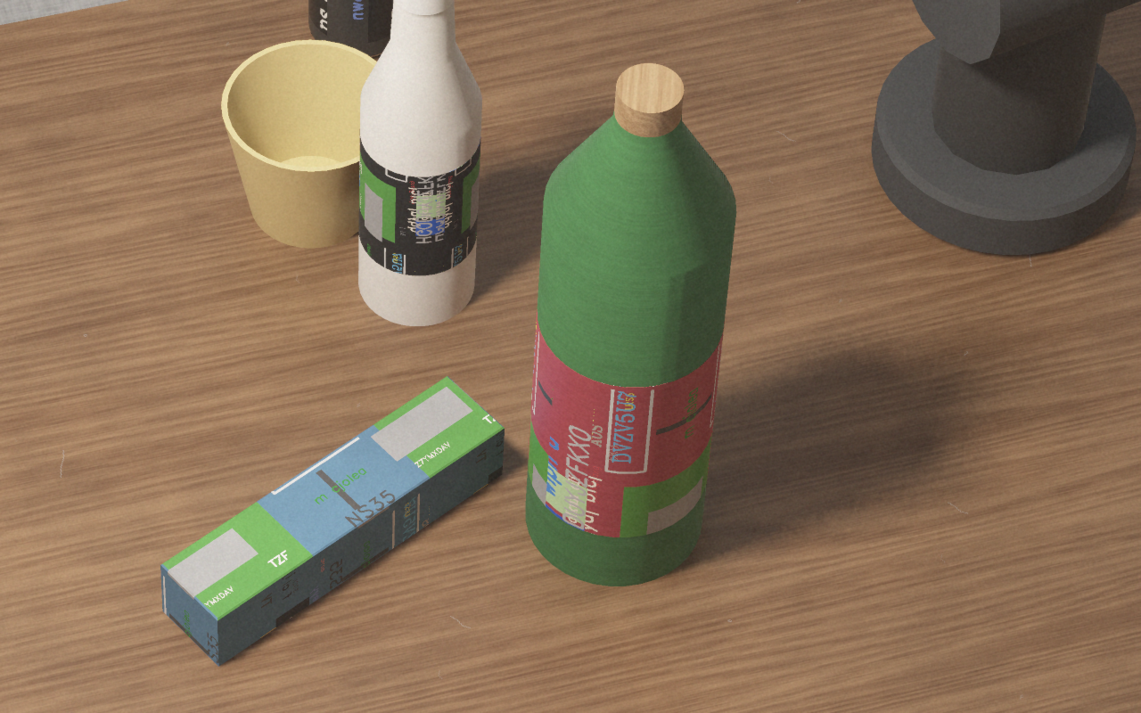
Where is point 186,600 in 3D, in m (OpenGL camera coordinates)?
(-0.183, -0.116, -2.118)

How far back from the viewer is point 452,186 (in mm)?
2195

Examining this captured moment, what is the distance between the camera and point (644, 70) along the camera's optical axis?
1966 mm

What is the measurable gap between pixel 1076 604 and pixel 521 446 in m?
0.287

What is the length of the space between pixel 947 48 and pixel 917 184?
9.5 cm

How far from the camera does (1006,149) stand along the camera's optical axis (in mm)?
2294

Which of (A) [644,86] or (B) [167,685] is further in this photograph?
(B) [167,685]

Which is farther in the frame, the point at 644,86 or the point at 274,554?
the point at 274,554

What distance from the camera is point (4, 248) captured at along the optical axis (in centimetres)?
229.2

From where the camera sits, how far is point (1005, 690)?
2143 mm

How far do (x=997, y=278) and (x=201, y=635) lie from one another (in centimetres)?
47.2

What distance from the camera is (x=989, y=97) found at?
2269mm

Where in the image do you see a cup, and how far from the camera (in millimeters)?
[299,138], 2328 millimeters

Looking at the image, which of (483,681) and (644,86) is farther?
(483,681)

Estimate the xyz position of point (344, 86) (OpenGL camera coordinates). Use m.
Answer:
(-0.117, 0.140, -2.303)

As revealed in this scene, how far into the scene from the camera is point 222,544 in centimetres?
212.9

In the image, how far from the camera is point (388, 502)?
2150 millimetres

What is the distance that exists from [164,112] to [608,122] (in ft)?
1.441
